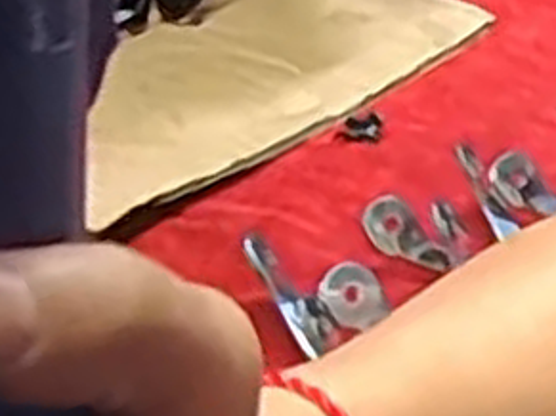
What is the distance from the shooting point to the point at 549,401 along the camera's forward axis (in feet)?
0.972

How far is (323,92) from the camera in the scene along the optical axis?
693mm

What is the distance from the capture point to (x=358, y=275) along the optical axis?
50.1 centimetres

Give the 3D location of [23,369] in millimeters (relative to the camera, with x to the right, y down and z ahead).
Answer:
(-31, 20, 160)

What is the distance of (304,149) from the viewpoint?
63.6 centimetres

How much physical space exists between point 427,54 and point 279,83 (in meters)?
0.094

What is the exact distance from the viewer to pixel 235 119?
0.644 meters

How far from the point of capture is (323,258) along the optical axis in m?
0.554

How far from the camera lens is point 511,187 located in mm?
589

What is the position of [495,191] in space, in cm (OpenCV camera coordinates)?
(9.2, -0.7, 58.7)

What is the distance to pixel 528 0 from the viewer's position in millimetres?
844

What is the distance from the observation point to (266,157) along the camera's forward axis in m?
0.619

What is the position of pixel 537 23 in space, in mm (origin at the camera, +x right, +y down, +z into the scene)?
(152, -108, 814)

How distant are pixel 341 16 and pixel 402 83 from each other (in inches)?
3.43
